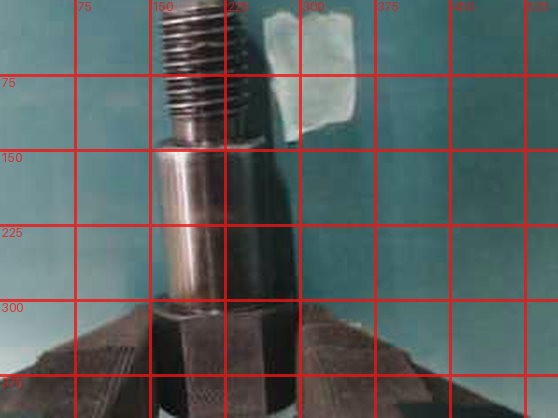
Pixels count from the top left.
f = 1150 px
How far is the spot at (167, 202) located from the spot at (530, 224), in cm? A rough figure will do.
5
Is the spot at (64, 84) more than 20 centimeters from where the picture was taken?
No.
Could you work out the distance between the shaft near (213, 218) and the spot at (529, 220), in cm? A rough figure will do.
4
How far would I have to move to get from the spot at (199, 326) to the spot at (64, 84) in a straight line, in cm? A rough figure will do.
4
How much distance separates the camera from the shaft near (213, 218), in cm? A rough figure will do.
16
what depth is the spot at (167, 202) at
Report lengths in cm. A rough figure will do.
16
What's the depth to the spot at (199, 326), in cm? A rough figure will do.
16
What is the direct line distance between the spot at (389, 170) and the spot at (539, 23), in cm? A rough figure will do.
3
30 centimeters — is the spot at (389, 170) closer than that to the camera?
Yes.
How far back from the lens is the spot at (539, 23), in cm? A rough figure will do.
15
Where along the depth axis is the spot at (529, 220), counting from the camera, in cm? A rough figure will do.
16
